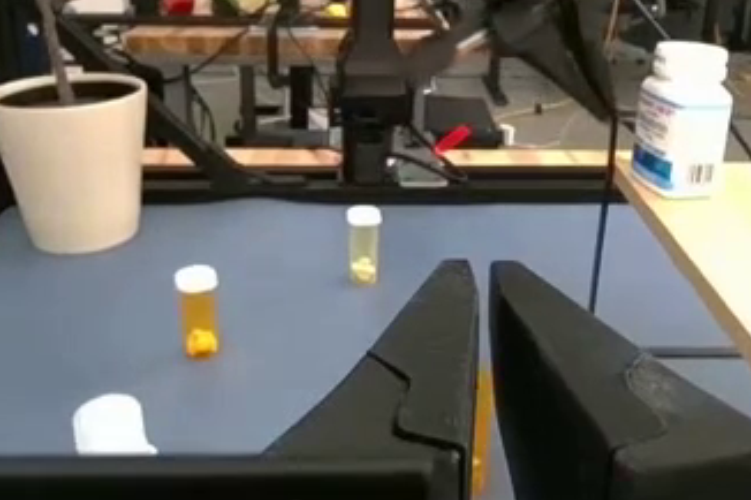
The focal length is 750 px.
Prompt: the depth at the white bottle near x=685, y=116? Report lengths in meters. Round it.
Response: Roughly 0.41 meters from the viewpoint.

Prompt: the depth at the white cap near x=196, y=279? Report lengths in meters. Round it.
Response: Roughly 0.50 meters from the viewpoint.

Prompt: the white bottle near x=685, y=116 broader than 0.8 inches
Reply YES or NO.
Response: YES.

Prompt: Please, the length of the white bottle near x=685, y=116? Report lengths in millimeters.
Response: Looks like 87 millimeters.

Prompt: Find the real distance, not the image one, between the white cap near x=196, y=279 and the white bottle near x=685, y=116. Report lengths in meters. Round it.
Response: Close to 0.33 meters.

